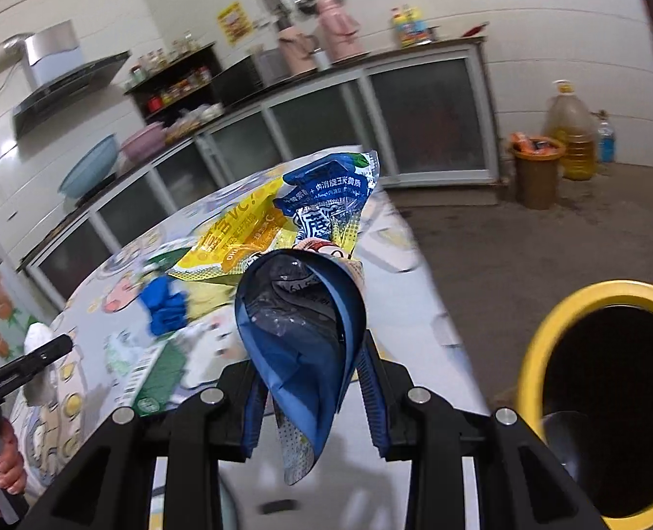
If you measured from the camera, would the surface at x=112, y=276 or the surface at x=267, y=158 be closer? surface at x=112, y=276
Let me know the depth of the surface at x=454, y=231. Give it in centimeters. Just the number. 117
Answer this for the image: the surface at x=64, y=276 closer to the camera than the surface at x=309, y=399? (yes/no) no
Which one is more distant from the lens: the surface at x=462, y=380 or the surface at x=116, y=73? surface at x=116, y=73
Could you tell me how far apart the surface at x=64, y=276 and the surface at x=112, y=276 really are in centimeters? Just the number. 107
